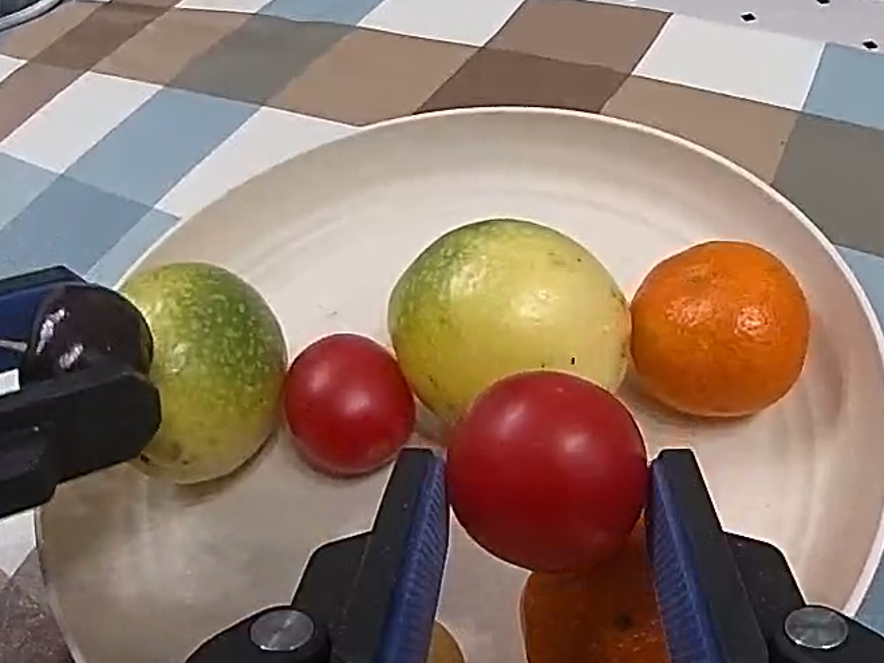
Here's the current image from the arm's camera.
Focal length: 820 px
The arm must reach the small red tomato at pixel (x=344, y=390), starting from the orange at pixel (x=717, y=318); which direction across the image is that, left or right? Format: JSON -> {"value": "left"}
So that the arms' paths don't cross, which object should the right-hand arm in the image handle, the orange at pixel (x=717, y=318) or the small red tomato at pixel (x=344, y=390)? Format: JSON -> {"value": "the orange"}
